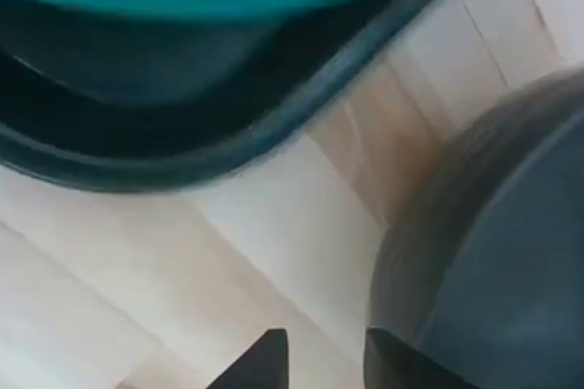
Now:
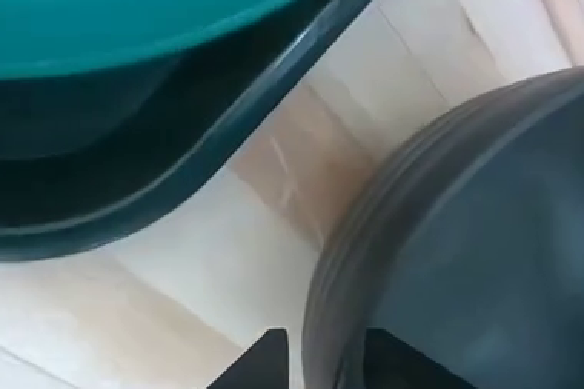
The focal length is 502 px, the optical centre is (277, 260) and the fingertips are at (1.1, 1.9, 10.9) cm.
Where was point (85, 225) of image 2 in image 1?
[170, 168]
